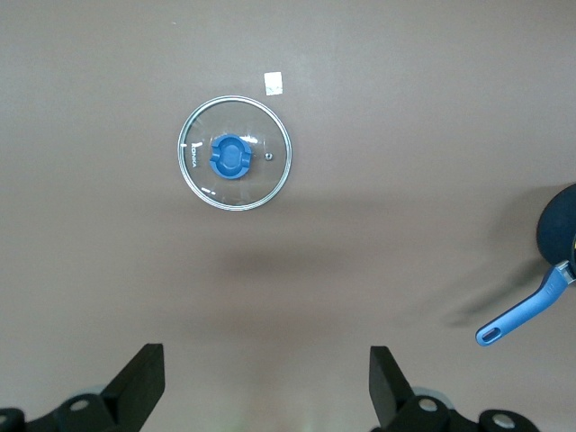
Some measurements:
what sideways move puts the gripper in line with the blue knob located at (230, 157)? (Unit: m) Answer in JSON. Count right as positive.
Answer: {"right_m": -0.078}
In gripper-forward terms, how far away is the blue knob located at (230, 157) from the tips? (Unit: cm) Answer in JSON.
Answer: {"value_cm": 36.1}
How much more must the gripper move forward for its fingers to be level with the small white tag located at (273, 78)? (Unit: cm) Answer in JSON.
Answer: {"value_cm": 36.3}
